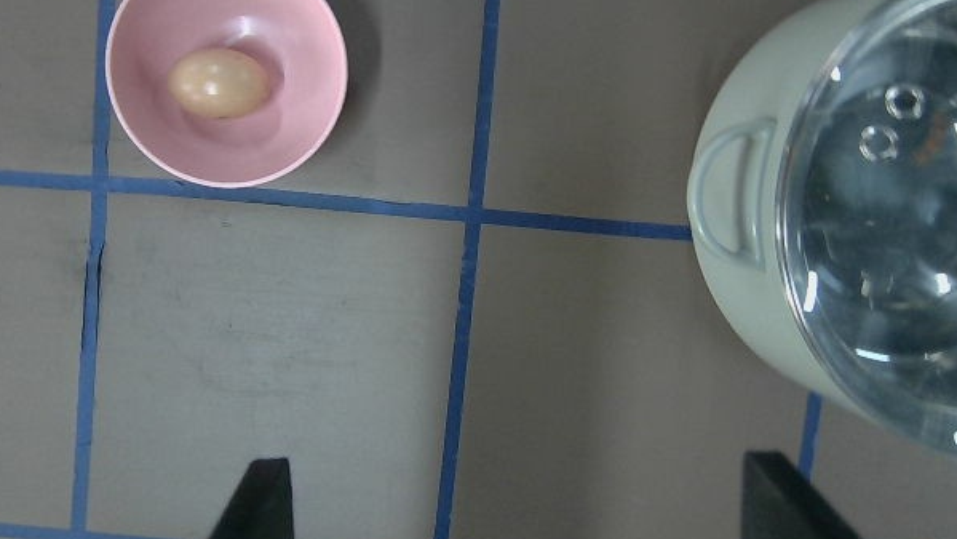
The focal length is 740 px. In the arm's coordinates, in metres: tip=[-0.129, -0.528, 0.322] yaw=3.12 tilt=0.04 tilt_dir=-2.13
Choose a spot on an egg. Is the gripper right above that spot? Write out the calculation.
Egg: pixel (216, 83)
Spot straight below the gripper: (461, 262)
Error right in the image ≈ -0.144 m
Error up in the image ≈ 0.113 m
Image right, in the arm's axes = (cos(yaw), sin(yaw)) = (cos(3.12), sin(3.12)) = (-1.000, 0.022)
Image up, in the arm's axes = (-sin(yaw), cos(yaw)) = (-0.022, -1.000)
Move = error right × image right + error up × image up = -0.144 × (-1.000, 0.022) + 0.113 × (-0.022, -1.000) = (0.142, -0.116) m
New position = tip + move = (-0.129, -0.528) + (0.142, -0.116) = (0.013, -0.644) m
Distance to move = √(0.142² + (-0.116)²) = 0.183 m
Lined up (within 0.02 m)? 0.183 ≥ 0.02, so no
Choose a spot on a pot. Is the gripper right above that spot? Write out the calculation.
Pot: pixel (826, 75)
Spot straight below the gripper: (461, 262)
Error right in the image ≈ 0.167 m
Error up in the image ≈ 0.104 m
Image right, in the arm's axes = (cos(yaw), sin(yaw)) = (cos(3.12), sin(3.12)) = (-1.000, 0.022)
Image up, in the arm's axes = (-sin(yaw), cos(yaw)) = (-0.022, -1.000)
Move = error right × image right + error up × image up = 0.167 × (-1.000, 0.022) + 0.104 × (-0.022, -1.000) = (-0.169, -0.100) m
New position = tip + move = (-0.129, -0.528) + (-0.169, -0.100) = (-0.298, -0.628) m
Distance to move = √((-0.169)² + (-0.100)²) = 0.196 m
Lined up (within 0.02 m)? 0.196 ≥ 0.02, so no
